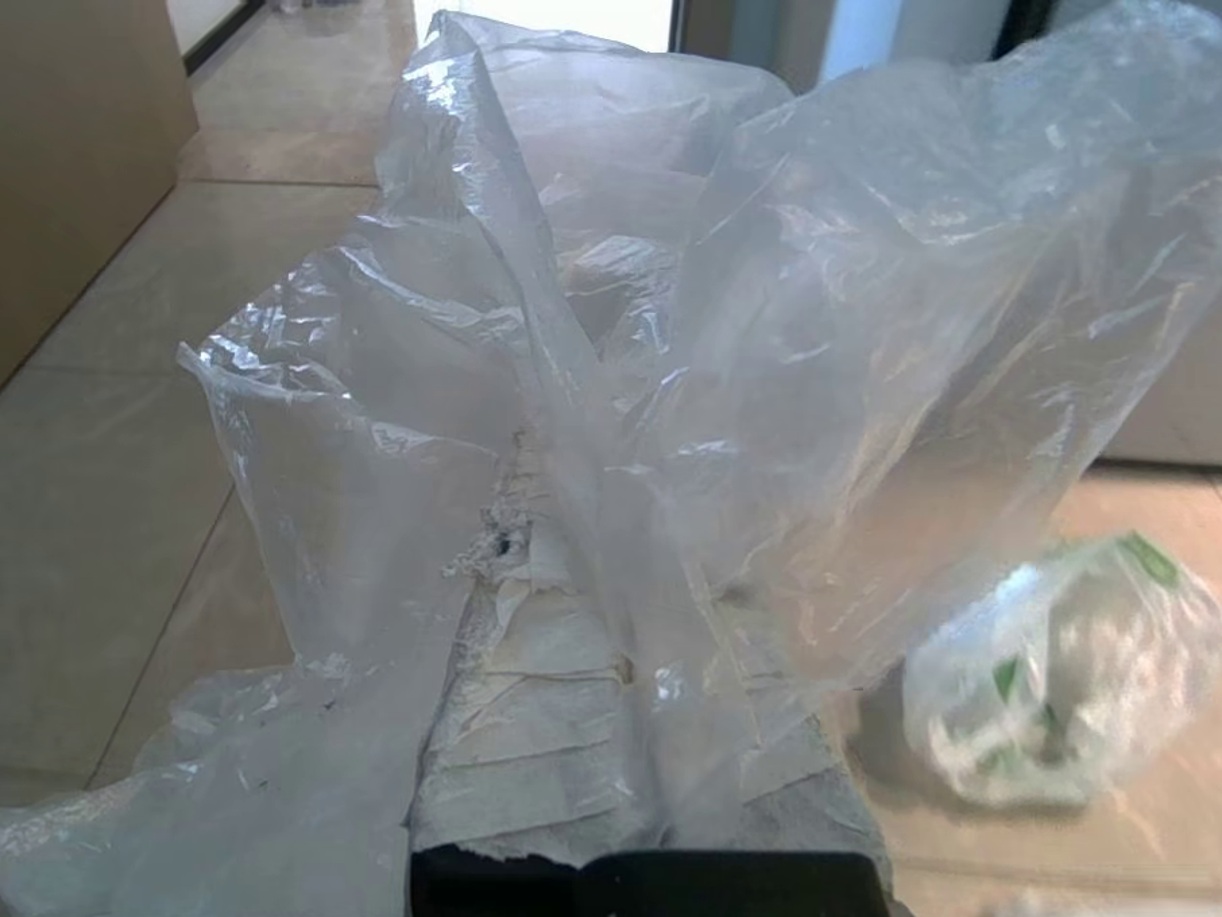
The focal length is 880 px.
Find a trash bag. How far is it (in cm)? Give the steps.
Location: (1054, 685)
Edges: (940, 774), (1196, 578)
Apparent size = √((1196 - 940)² + (774 - 578)²) = 322 px
Real size ≈ 29.0 cm
Depth = focal length × real size / apparent size = 880 × 29.0 / 322 = 79.3 cm
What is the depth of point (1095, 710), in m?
0.748
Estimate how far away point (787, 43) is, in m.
1.256
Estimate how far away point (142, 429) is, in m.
1.159
